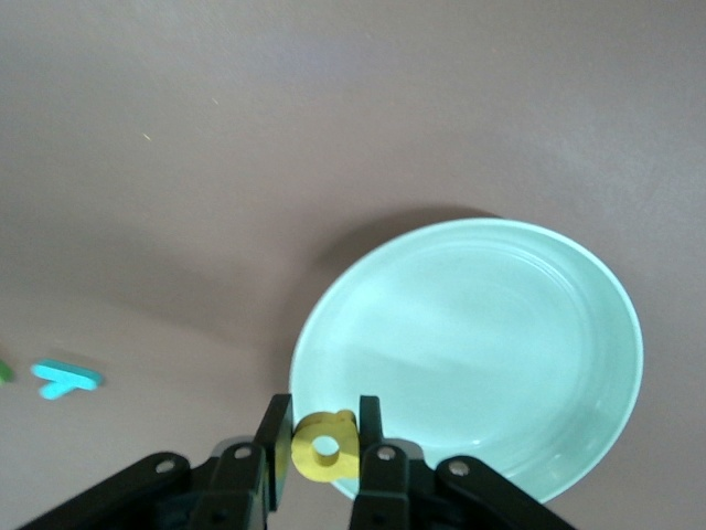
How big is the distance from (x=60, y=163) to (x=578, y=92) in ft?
0.885

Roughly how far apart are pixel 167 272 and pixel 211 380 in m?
0.072

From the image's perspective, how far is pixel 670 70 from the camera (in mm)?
216

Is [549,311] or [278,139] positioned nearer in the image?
[278,139]

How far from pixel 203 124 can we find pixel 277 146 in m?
0.038

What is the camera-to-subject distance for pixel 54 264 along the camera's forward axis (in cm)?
23.5

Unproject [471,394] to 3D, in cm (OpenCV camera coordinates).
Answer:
(7.3, 8.0, 26.7)

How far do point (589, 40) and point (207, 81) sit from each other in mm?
190

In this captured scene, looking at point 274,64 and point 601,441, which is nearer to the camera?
point 274,64

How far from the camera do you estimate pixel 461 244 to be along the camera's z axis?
23.0 cm

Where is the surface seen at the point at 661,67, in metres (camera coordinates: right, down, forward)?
(0.156, -0.101, 0.215)

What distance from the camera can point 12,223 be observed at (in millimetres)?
227

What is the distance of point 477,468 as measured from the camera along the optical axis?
109 mm

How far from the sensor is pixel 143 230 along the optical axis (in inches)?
9.09

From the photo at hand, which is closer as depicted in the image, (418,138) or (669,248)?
(418,138)

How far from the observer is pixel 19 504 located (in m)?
0.286

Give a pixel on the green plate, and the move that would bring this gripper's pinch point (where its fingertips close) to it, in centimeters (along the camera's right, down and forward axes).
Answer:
(484,331), offset (8.7, -2.1, 8.9)

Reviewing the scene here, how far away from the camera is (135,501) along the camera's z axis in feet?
0.320
